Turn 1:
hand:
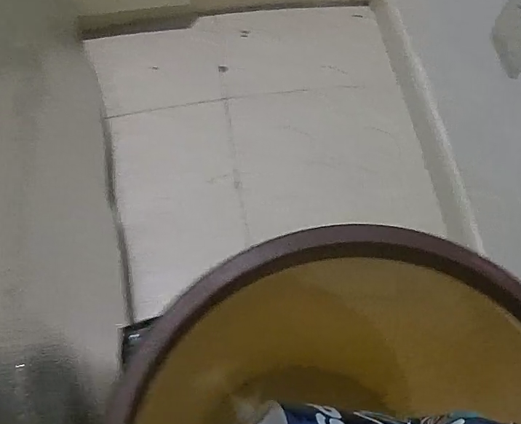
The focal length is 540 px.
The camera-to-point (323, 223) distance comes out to 81.7 cm.
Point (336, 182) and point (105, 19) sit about 51.1 cm from each other.
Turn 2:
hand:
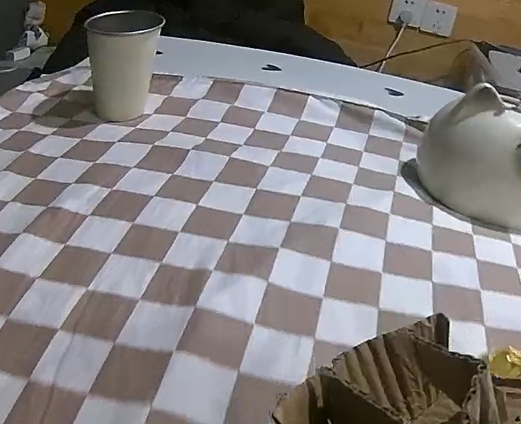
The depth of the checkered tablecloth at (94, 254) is 37.1 cm.
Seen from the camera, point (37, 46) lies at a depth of 142.2 cm.
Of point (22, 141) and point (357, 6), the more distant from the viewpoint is point (357, 6).
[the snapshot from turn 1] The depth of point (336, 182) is 84.9 cm.
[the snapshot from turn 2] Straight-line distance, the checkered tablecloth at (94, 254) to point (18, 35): 131.8 cm.
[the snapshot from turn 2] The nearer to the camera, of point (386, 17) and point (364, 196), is point (364, 196).
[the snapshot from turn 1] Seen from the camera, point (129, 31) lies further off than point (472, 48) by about 26.0 cm.
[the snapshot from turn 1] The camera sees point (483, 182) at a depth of 71.3 cm.
